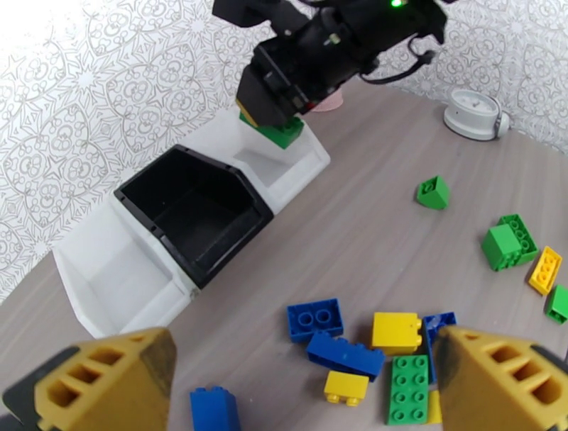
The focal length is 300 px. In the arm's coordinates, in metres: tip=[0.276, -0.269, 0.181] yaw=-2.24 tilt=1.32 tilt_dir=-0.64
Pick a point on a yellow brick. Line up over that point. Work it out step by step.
Yellow brick: pixel (343, 386)
Where the gripper would land: (323, 411)
Offset right in the image ≈ 0.018 m
Offset up in the image ≈ 0.016 m
Image right, in the arm's axes = (cos(yaw), sin(yaw)) = (cos(-2.24), sin(-2.24)) = (-0.620, -0.784)
Image up, in the arm's axes = (-sin(yaw), cos(yaw)) = (0.784, -0.620)
Move = offset right × image right + offset up × image up = 0.018 × (-0.620, -0.784) + 0.016 × (0.784, -0.620) = (0.001, -0.024) m
Target = tip + move = (0.276, -0.269) + (0.001, -0.024) = (0.277, -0.293) m
Distance to move = √(0.001² + (-0.024)²) = 0.024 m
Lined up before the move (within 0.02 m)? 0.024 ≥ 0.02, so no
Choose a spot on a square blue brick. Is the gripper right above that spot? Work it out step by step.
Square blue brick: pixel (432, 322)
Where the gripper would land: (323, 411)
Offset right in the image ≈ 0.103 m
Offset up in the image ≈ 0.067 m
Image right, in the arm's axes = (cos(yaw), sin(yaw)) = (cos(-2.24), sin(-2.24)) = (-0.620, -0.784)
Image up, in the arm's axes = (-sin(yaw), cos(yaw)) = (0.784, -0.620)
Move = offset right × image right + offset up × image up = 0.103 × (-0.620, -0.784) + 0.067 × (0.784, -0.620) = (-0.011, -0.122) m
Target = tip + move = (0.276, -0.269) + (-0.011, -0.122) = (0.265, -0.391) m
Distance to move = √((-0.011)² + (-0.122)²) = 0.122 m
Lined up (within 0.02 m)? 0.122 ≥ 0.02, so no
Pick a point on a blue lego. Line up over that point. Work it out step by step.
Blue lego: pixel (310, 317)
Where the gripper would land: (323, 411)
Offset right in the image ≈ -0.008 m
Offset up in the image ≈ 0.089 m
Image right, in the arm's axes = (cos(yaw), sin(yaw)) = (cos(-2.24), sin(-2.24)) = (-0.620, -0.784)
Image up, in the arm's axes = (-sin(yaw), cos(yaw)) = (0.784, -0.620)
Move = offset right × image right + offset up × image up = -0.008 × (-0.620, -0.784) + 0.089 × (0.784, -0.620) = (0.075, -0.049) m
Target = tip + move = (0.276, -0.269) + (0.075, -0.049) = (0.351, -0.318) m
Distance to move = √(0.075² + (-0.049)²) = 0.090 m
Lined up before the move (within 0.02 m)? 0.090 ≥ 0.02, so no
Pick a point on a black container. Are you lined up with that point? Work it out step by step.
Black container: pixel (198, 204)
Where the gripper would land: (323, 411)
Offset right in the image ≈ -0.165 m
Offset up in the image ≈ 0.273 m
Image right, in the arm's axes = (cos(yaw), sin(yaw)) = (cos(-2.24), sin(-2.24)) = (-0.620, -0.784)
Image up, in the arm's axes = (-sin(yaw), cos(yaw)) = (0.784, -0.620)
Move = offset right × image right + offset up × image up = -0.165 × (-0.620, -0.784) + 0.273 × (0.784, -0.620) = (0.316, -0.040) m
Target = tip + move = (0.276, -0.269) + (0.316, -0.040) = (0.592, -0.309) m
Distance to move = √(0.316² + (-0.040)²) = 0.319 m
Lined up (within 0.02 m)? 0.319 ≥ 0.02, so no
